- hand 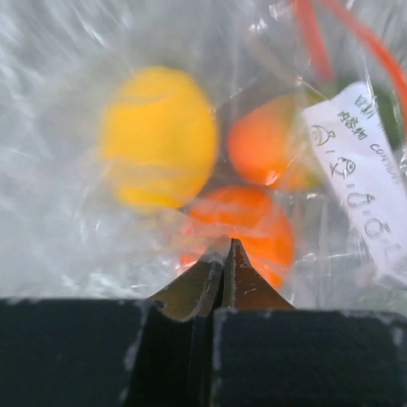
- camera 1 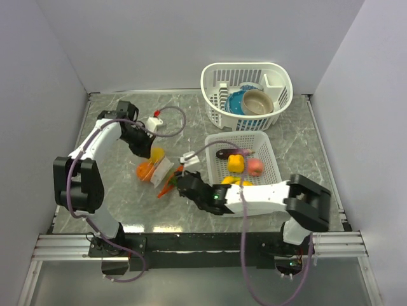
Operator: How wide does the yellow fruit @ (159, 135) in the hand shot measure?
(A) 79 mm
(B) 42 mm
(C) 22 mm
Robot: A
